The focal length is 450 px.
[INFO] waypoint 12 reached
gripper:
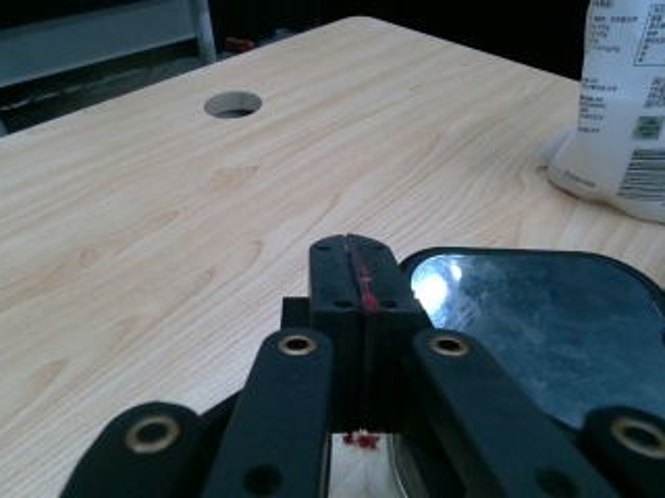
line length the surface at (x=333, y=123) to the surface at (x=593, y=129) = 179 millimetres.
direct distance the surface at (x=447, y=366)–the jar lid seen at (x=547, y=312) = 65 millimetres.
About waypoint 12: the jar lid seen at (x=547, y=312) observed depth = 121 millimetres.
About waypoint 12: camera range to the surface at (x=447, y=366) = 68 millimetres.
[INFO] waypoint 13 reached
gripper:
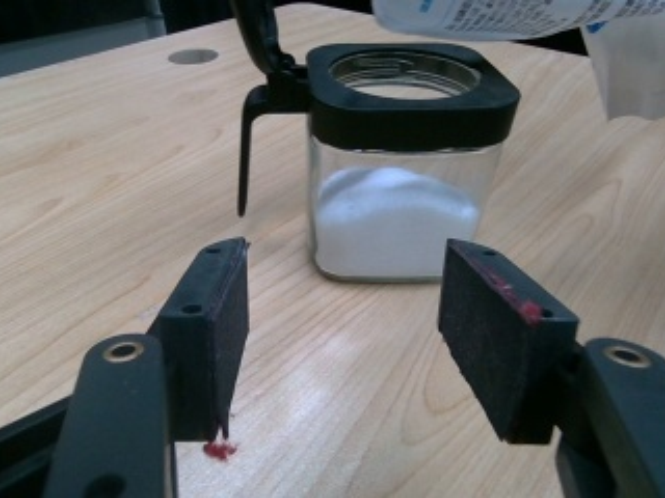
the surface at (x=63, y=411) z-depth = 63 millimetres.
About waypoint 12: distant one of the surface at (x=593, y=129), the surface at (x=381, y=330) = The surface at (x=593, y=129).
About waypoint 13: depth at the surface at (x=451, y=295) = 99 millimetres.
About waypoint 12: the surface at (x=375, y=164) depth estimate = 320 millimetres.
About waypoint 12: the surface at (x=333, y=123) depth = 360 millimetres.
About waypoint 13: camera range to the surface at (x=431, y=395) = 161 millimetres.
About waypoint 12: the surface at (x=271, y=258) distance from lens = 252 millimetres.
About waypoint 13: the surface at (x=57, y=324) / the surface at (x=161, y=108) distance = 217 millimetres.
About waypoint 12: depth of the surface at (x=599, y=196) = 282 millimetres.
